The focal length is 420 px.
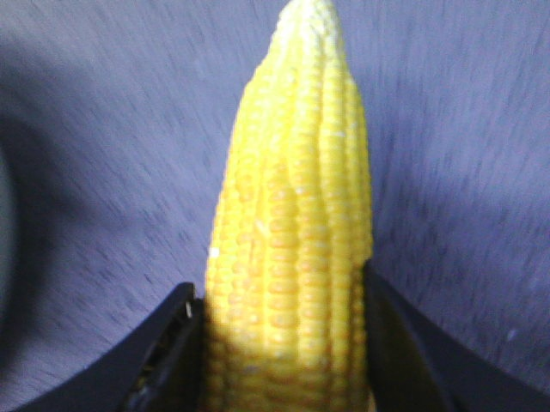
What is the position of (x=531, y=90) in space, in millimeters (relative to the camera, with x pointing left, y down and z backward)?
(-141, -57, -232)

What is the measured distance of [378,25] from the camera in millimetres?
260

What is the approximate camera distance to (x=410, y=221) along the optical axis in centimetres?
22.2

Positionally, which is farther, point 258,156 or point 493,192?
point 493,192

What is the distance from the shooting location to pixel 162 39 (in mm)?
286

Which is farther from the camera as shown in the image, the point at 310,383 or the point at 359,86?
the point at 359,86

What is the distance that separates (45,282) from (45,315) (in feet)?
0.06

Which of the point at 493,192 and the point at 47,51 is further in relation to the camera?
the point at 47,51

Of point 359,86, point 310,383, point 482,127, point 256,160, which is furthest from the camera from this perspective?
point 359,86

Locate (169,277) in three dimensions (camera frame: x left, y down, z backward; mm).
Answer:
(57, 45, -235)

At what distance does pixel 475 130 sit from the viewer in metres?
0.23

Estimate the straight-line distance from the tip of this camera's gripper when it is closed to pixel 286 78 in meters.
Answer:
0.07

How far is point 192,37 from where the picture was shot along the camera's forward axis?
0.927 feet

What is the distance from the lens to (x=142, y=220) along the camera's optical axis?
24.8 cm

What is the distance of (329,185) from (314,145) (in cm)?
1.1

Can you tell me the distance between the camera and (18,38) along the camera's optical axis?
30.9cm

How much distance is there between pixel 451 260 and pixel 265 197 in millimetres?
146

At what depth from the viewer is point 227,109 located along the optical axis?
0.861 feet

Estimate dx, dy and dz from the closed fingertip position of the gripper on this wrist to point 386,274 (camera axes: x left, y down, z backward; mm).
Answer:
(-55, 8, -99)

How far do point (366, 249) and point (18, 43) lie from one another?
312 mm

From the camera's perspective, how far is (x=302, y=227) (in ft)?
0.32

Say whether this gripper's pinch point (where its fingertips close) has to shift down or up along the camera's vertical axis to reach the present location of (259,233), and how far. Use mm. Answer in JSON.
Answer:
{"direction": "up", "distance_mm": 23}

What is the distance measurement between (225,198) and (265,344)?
0.137 feet

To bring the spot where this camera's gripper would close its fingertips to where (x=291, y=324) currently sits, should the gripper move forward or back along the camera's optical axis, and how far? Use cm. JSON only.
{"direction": "back", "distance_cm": 2.8}

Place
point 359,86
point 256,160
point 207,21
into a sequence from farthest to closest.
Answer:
1. point 207,21
2. point 359,86
3. point 256,160

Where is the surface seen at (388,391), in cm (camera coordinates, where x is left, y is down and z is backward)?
(-1.8, 3.0, -6.5)
